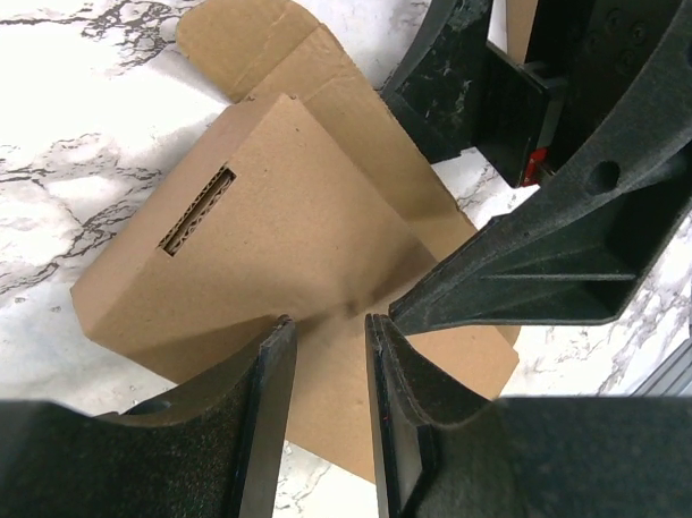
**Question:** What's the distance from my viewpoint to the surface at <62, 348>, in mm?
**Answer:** Looks like 159 mm.

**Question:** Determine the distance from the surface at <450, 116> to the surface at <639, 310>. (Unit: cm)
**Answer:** My estimate is 39.9 cm.

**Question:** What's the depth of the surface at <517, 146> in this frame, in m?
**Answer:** It's about 0.191 m away.

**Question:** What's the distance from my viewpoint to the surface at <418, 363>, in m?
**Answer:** Estimated at 0.097 m.

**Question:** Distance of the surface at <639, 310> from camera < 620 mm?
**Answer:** Yes

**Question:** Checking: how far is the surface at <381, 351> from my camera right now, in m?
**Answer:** Close to 0.109 m.

